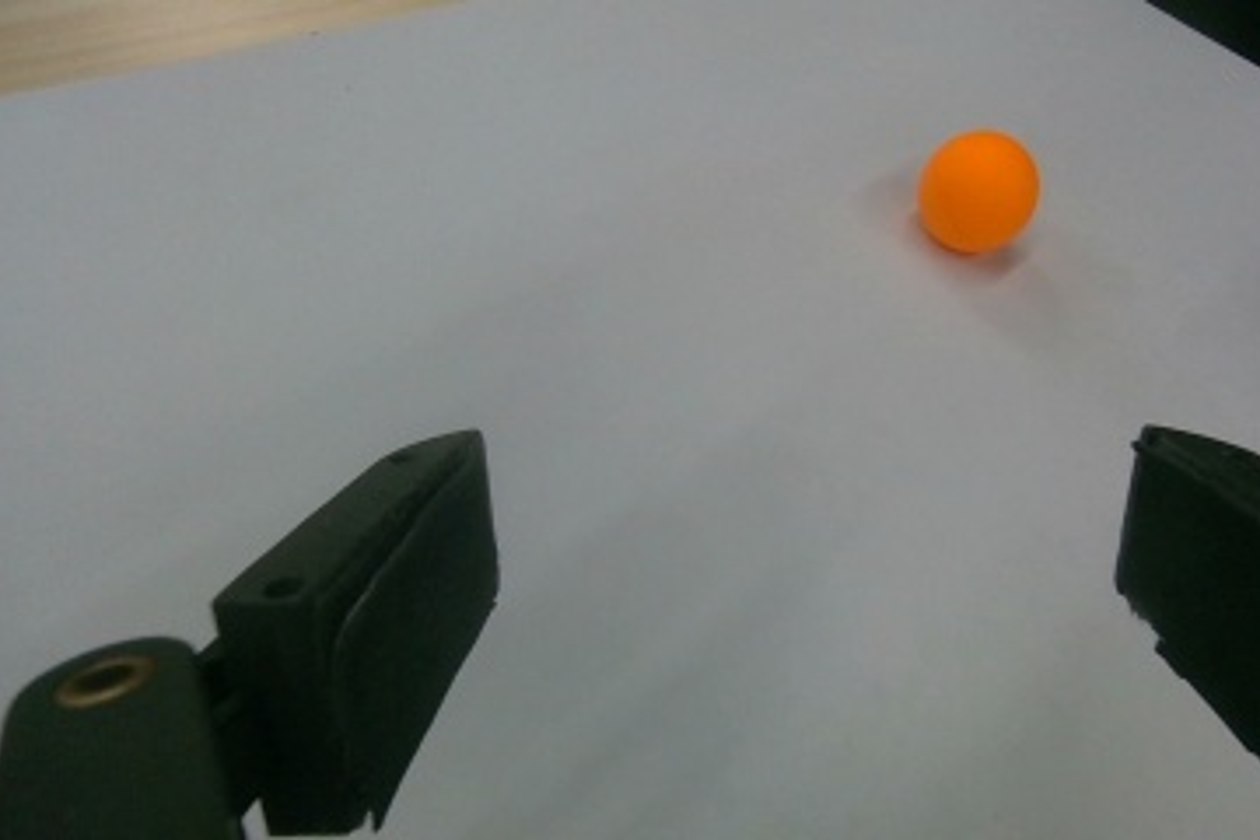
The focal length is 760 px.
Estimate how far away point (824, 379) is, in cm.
22.6
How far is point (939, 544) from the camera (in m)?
0.201
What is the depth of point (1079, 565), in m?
0.204
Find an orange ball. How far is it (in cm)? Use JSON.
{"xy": [981, 176], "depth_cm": 24.4}
